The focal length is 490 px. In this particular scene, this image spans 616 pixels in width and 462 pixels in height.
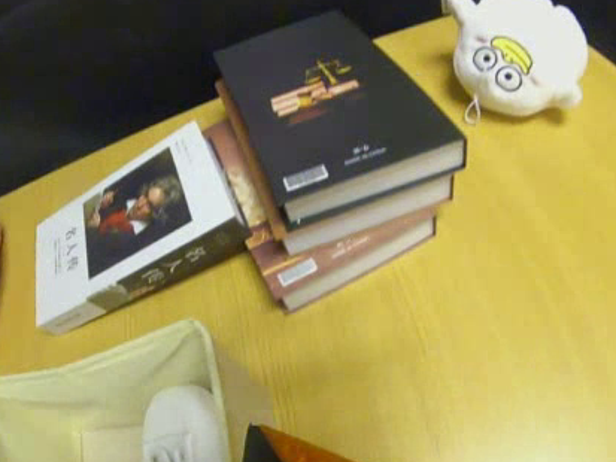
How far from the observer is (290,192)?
1.250ft

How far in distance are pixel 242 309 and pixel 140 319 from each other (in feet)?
0.370

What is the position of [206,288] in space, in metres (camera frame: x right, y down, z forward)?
(-0.103, 0.068, 0.492)

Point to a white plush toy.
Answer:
(516, 52)

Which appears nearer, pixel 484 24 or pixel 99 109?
pixel 484 24

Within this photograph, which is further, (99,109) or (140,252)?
(99,109)

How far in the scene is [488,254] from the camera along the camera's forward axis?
1.467ft

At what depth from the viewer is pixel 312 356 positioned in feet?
1.397

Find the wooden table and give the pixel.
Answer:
(569,336)

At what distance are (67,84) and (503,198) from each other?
2.039 feet

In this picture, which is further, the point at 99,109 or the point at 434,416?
the point at 99,109

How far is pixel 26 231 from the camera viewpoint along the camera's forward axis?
0.623m

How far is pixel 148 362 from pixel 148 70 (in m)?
0.569

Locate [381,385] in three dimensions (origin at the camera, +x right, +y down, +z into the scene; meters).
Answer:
(0.070, 0.144, 0.397)

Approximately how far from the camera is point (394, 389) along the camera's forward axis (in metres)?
0.392

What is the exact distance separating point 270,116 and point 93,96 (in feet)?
1.284

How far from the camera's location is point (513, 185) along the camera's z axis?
1.585 ft

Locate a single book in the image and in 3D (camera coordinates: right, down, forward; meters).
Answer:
(136, 224), at (-0.175, -0.009, 0.480)

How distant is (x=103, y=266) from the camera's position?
0.466m

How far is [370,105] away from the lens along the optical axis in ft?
1.407
